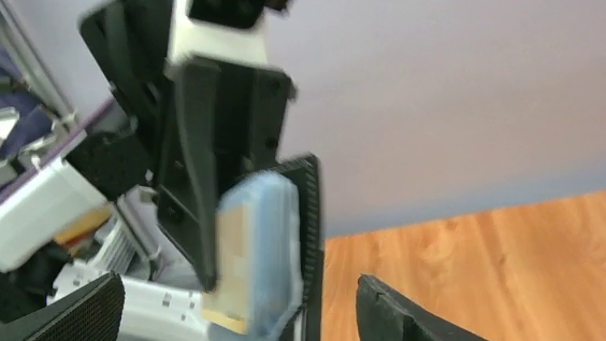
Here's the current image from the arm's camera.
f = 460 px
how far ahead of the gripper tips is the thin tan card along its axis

2.5 cm

